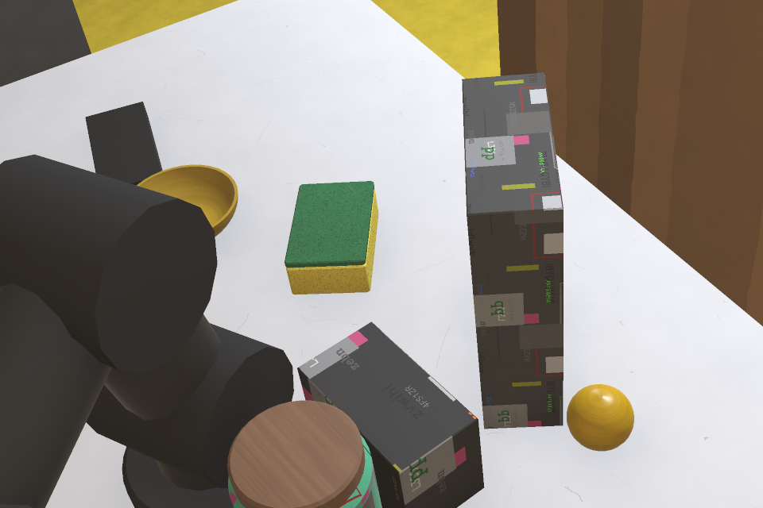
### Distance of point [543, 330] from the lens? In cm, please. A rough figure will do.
70 centimetres

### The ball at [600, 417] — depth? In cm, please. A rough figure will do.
72 centimetres

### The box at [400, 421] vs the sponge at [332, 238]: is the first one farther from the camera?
nope

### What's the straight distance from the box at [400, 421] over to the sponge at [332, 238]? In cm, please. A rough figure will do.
25 centimetres

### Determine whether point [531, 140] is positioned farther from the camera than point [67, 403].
yep

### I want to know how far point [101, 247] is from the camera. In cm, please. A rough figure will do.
53 centimetres

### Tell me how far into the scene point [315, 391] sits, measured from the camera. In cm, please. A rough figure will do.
73 centimetres

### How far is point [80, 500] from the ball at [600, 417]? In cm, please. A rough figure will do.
39 centimetres

